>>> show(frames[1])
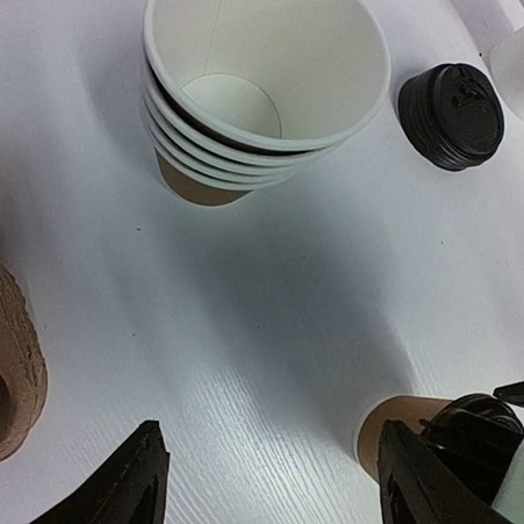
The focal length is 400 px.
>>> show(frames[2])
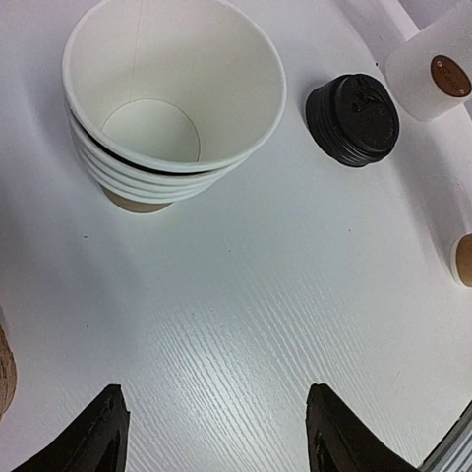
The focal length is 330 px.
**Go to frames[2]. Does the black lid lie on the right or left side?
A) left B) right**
B

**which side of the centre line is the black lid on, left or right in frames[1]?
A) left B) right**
B

